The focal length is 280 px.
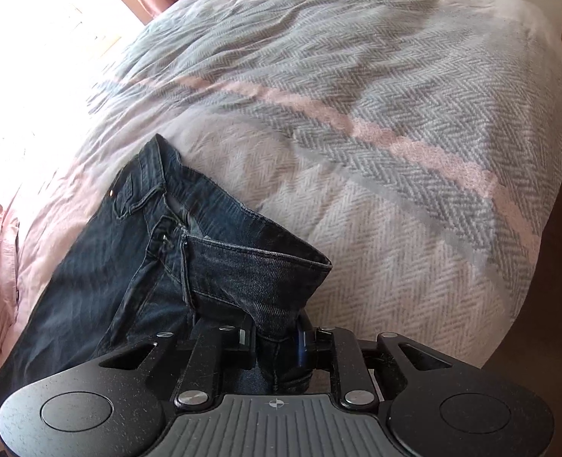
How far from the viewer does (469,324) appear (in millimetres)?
156

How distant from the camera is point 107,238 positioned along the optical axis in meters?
0.35

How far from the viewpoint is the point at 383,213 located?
0.22m

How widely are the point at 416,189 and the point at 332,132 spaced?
11.2cm

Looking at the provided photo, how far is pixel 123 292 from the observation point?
28.6 centimetres

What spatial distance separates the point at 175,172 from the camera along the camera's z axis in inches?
12.74

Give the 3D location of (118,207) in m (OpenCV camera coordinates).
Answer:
(-0.235, -0.034, 0.361)

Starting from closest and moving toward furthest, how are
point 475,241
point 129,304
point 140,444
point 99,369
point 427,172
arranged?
point 140,444 → point 99,369 → point 475,241 → point 427,172 → point 129,304

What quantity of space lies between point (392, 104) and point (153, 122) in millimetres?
408

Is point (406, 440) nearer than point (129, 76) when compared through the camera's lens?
Yes

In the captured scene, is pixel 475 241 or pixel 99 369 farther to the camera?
pixel 475 241

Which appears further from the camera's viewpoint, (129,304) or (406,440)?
(129,304)

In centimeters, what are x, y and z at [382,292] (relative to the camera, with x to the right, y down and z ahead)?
(7.3, 4.5, 19.0)

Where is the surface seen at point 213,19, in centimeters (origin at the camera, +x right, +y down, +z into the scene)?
(-17.6, -56.9, 59.1)

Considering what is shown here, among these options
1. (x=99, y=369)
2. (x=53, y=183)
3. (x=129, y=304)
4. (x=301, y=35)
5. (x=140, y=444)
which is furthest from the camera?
(x=53, y=183)

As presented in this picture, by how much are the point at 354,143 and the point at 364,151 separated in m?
0.02

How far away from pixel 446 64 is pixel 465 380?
1.055ft

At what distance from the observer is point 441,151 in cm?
21.0

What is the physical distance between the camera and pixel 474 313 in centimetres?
15.7

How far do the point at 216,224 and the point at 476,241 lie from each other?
22.0 centimetres

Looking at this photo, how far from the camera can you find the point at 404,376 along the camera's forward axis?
0.06m

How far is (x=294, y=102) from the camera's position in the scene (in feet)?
1.04

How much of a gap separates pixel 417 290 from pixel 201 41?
26.18 inches
